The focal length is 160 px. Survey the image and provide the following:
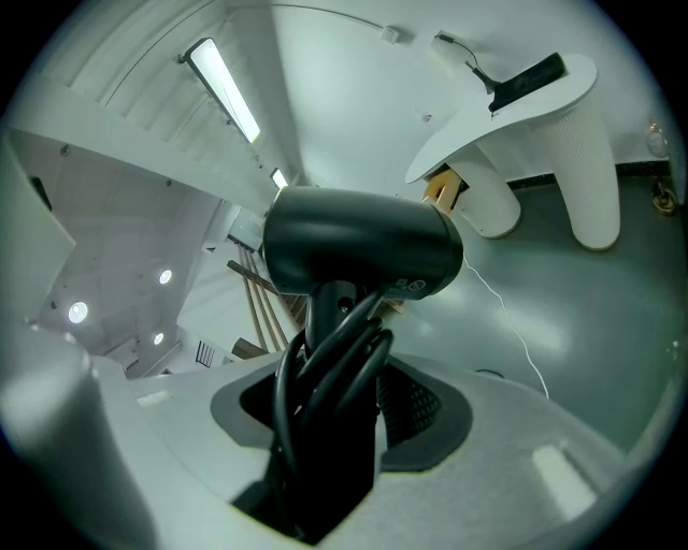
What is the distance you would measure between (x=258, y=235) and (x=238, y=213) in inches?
41.78

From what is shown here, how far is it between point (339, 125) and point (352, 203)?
1997 mm

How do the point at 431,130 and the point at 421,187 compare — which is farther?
the point at 421,187

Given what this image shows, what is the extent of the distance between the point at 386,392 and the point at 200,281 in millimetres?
3395

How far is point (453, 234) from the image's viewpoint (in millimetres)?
103

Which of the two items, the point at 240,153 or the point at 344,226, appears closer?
the point at 344,226

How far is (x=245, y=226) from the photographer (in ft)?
16.33

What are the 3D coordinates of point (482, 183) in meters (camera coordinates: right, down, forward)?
(0.802, -0.498, 0.683)

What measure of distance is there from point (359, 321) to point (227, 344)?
2.21m

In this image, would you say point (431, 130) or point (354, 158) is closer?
point (431, 130)

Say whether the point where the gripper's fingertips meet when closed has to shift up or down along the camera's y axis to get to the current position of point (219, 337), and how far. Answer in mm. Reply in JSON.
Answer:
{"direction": "down", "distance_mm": 763}

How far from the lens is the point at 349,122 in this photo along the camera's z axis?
1.30 m

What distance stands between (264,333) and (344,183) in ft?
9.44

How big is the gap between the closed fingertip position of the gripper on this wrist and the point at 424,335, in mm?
1288

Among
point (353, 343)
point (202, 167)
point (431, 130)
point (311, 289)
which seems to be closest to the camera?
point (353, 343)

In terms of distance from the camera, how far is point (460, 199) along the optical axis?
0.81 meters

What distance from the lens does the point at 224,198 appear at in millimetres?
1689

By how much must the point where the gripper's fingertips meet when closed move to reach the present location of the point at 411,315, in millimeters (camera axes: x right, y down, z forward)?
(651, 354, 1284)

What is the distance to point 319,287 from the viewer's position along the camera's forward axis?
3.86 inches

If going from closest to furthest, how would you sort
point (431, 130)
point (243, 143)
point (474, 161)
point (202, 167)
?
point (474, 161), point (431, 130), point (202, 167), point (243, 143)

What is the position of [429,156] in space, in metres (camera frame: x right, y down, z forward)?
(0.518, -0.670, 0.765)

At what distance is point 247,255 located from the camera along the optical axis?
463.8cm

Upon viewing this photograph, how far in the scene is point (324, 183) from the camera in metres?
3.44

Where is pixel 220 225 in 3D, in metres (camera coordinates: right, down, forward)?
(-4.015, -1.537, 4.636)

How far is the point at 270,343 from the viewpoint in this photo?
1.93m

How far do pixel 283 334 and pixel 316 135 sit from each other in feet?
9.25

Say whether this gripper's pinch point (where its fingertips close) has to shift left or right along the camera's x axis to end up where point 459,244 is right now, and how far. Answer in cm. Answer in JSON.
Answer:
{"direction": "right", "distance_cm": 9.4}
